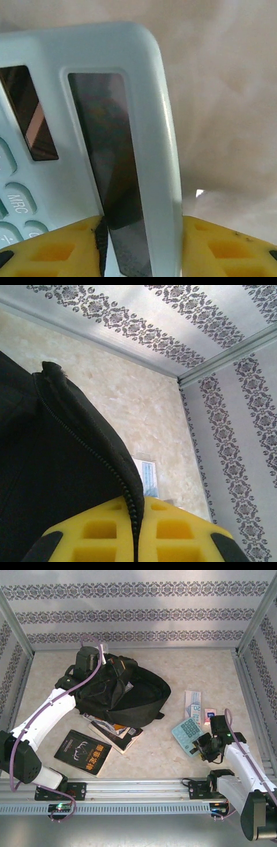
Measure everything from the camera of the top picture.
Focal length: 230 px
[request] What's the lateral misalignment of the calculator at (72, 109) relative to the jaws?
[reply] My estimate is 0.022 meters to the left.
